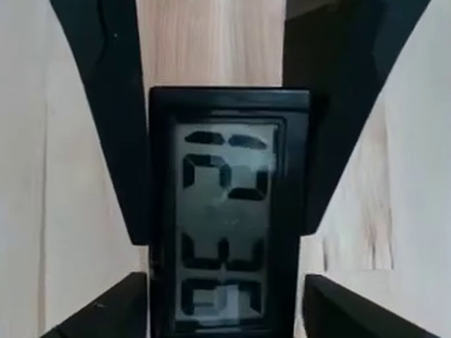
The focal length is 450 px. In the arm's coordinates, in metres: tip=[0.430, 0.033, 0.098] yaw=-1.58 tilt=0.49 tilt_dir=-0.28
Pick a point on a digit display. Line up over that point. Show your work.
Digit display: pixel (228, 221)
Going straight down, the gripper lands at: (228, 291)
Error right in the image: about -0.003 m
Error up in the image: about 0.015 m
Image right, in the arm's axes = (cos(yaw), sin(yaw)) = (cos(-1.58), sin(-1.58)) = (-0.009, -1.000)
Image up, in the arm's axes = (-sin(yaw), cos(yaw)) = (1.000, -0.009)
Move = error right * image right + error up * image up = -0.003 * (-0.009, -1.000) + 0.015 * (1.000, -0.009) = (0.015, 0.003) m
Target = tip + move = (0.430, 0.033) + (0.015, 0.003) = (0.445, 0.036) m
Distance to move = sqrt(0.015^2 + 0.003^2) = 0.015 m
Lined up before moving (within 0.02 m)? 0.015 < 0.02, so yes
